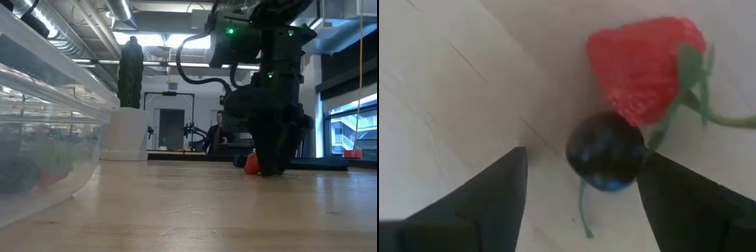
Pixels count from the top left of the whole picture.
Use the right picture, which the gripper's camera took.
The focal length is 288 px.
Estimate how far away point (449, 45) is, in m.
0.10
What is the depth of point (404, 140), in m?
0.11
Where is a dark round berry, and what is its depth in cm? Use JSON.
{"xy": [606, 152], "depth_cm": 8.7}
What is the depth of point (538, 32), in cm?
9.9
